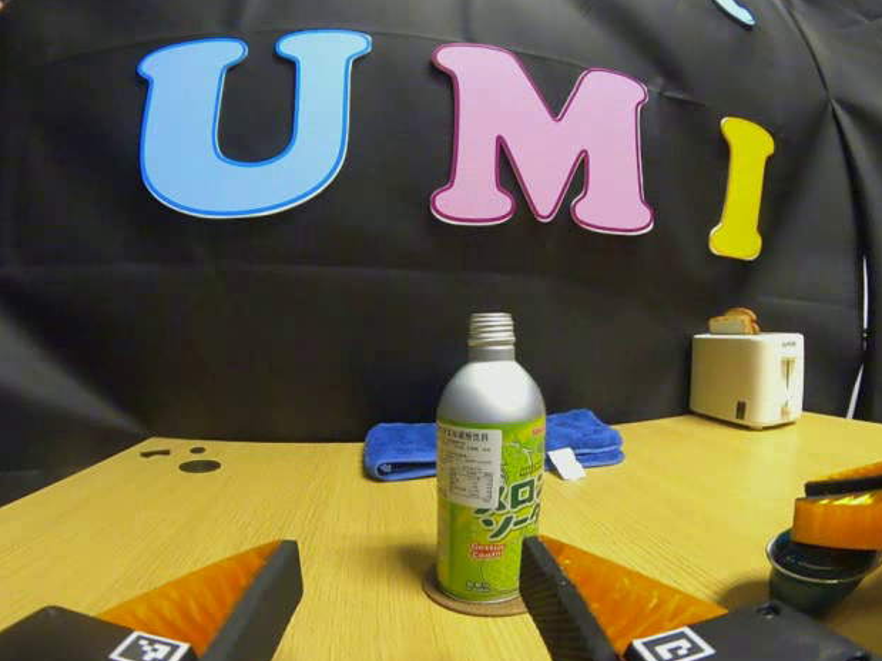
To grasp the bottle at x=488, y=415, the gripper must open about 59 mm.
